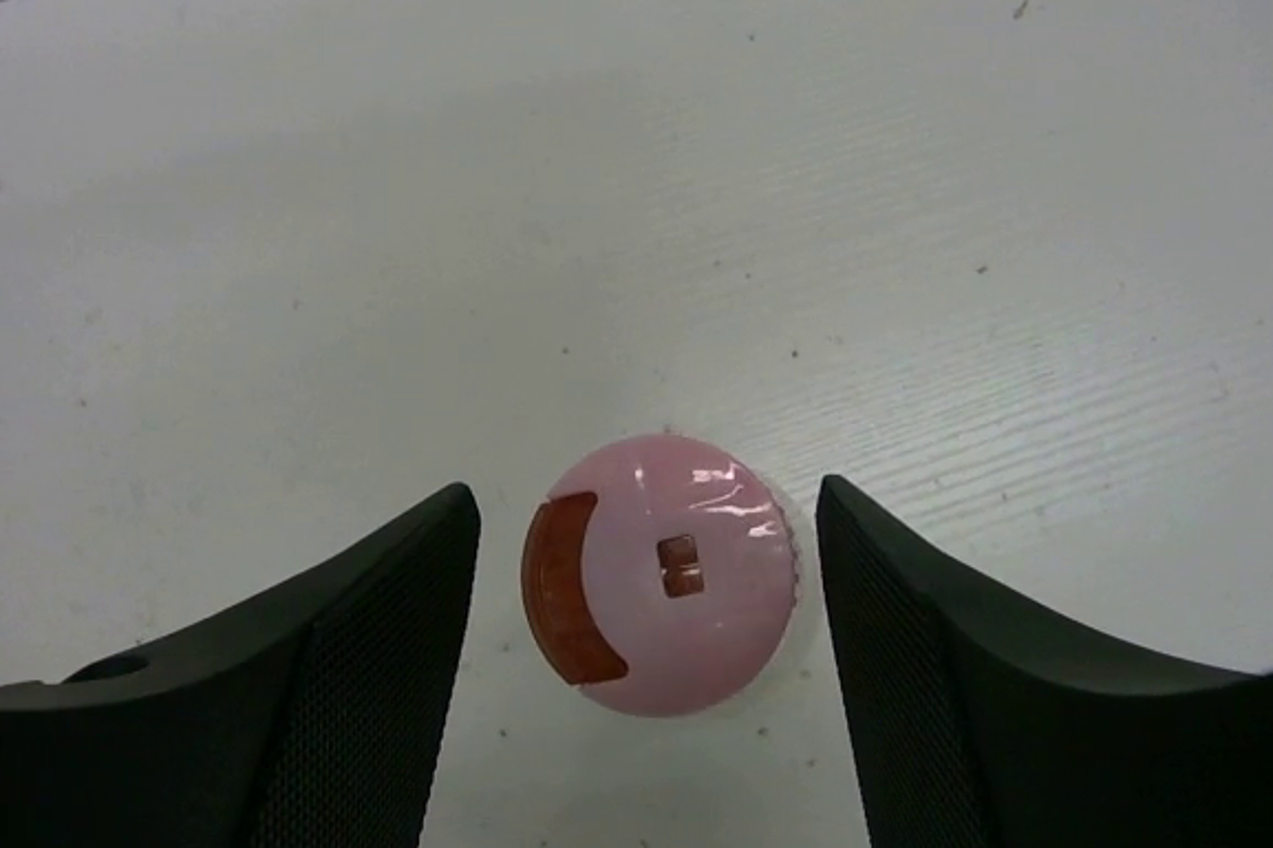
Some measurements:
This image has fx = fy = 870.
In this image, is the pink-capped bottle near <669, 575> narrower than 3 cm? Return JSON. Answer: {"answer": false}
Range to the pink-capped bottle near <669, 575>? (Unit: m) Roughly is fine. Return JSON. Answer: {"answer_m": 0.14}
